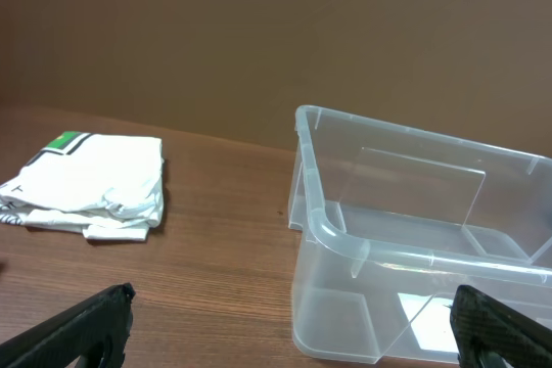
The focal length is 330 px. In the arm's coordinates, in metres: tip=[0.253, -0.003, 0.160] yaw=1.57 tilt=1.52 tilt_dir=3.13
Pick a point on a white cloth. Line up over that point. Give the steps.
White cloth: at (85, 189)
Spot straight below the gripper: below the picture
Error right in the picture ≈ -0.193 m
Error up in the picture ≈ 0.236 m
Picture right, in the arm's axes = (cos(yaw), sin(yaw)) = (cos(1.57), sin(1.57)) = (0.001, 1.000)
Picture up, in the arm's axes = (-sin(yaw), cos(yaw)) = (-1.000, 0.001)
Move = error right × picture right + error up × picture up = -0.193 × (0.001, 1.000) + 0.236 × (-1.000, 0.001) = (-0.236, -0.193) m
New position = tip + move = (0.253, -0.003) + (-0.236, -0.193) = (0.017, -0.196) m
Length of the move = √((-0.236)² + (-0.193)²) = 0.305 m
Lined up before moving (within 0.02 m)? 0.305 ≥ 0.02, so no
